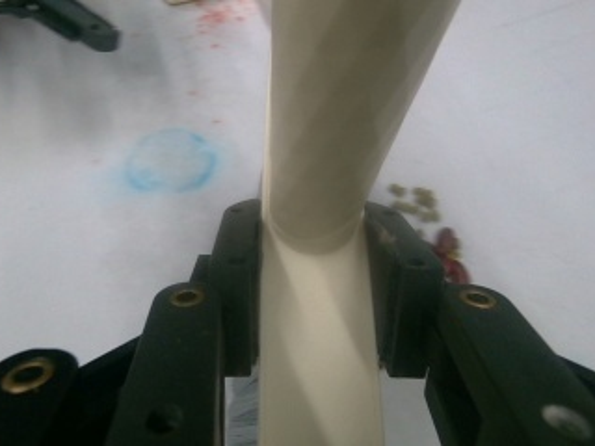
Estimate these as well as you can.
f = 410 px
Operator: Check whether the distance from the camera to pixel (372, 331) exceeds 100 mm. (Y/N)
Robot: N
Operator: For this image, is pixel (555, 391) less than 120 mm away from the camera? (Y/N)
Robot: Y
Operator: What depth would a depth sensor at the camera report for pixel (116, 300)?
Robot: Roughly 179 mm from the viewpoint.
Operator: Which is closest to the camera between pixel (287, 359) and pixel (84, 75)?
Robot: Going with pixel (287, 359).
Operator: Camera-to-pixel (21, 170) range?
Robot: Depth: 214 mm.
